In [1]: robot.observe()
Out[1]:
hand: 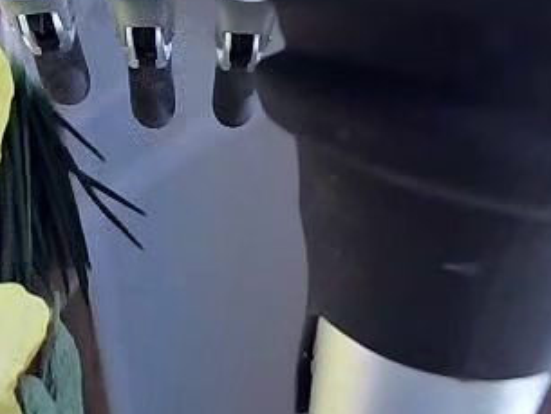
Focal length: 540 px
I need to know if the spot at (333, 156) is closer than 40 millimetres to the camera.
no

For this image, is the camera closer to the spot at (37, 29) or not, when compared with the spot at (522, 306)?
no

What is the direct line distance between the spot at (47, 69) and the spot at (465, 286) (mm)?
about 144 millimetres

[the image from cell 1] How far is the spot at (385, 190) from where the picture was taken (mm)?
about 61 millimetres

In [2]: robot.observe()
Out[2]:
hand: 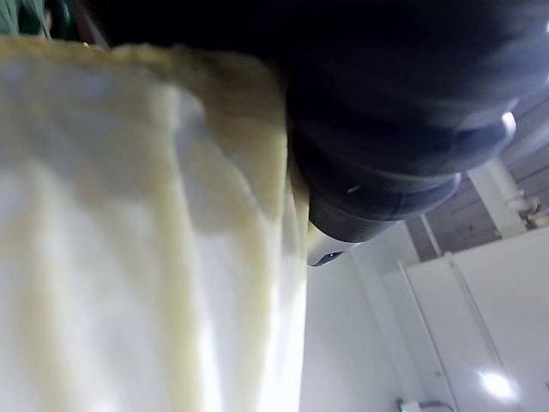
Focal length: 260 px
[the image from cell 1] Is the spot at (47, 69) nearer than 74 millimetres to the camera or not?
no

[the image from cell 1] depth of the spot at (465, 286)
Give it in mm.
about 62 millimetres

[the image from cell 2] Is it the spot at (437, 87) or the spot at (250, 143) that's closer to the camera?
the spot at (437, 87)

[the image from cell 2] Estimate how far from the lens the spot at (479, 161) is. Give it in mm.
about 62 millimetres

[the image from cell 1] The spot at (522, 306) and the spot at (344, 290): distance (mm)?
about 20 millimetres

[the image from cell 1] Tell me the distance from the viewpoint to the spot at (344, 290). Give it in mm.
about 70 millimetres

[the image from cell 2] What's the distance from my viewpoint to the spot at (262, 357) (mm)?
about 63 millimetres

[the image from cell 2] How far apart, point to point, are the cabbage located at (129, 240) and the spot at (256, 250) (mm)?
about 29 millimetres

